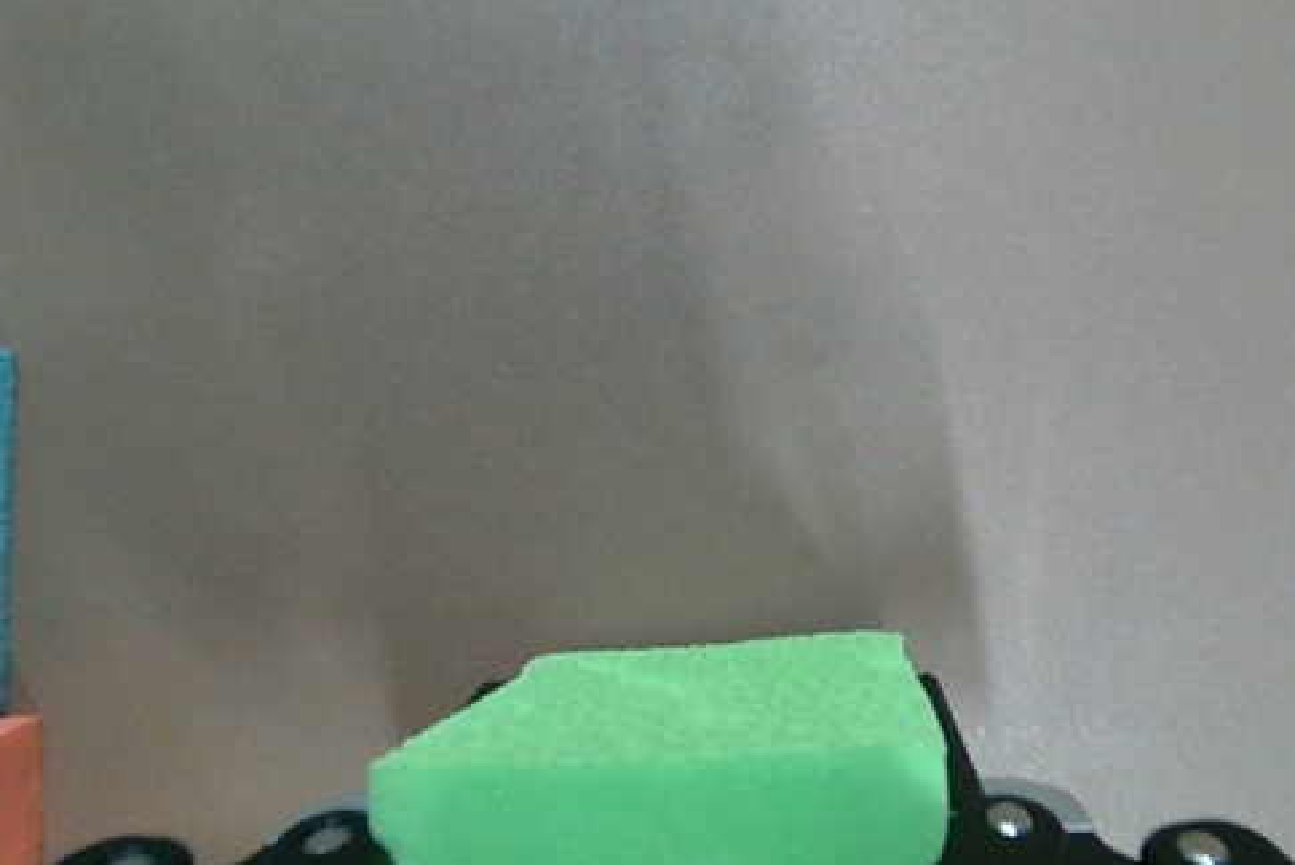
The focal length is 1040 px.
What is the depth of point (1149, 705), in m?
0.172
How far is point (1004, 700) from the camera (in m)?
0.171
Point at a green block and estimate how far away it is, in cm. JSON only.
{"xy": [721, 810], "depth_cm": 10.1}
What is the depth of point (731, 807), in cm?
10.1
